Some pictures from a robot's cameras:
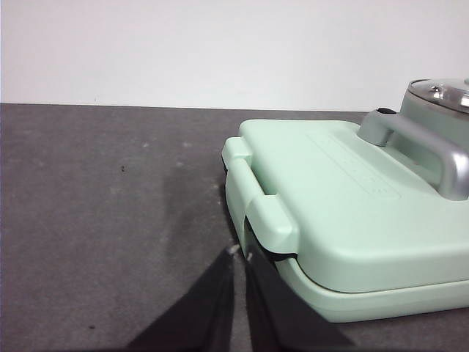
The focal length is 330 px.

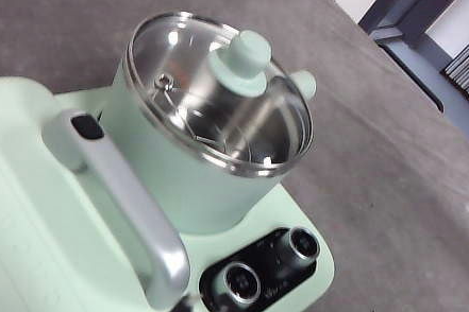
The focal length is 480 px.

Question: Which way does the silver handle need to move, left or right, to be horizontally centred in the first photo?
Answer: left

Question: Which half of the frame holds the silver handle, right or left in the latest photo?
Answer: left

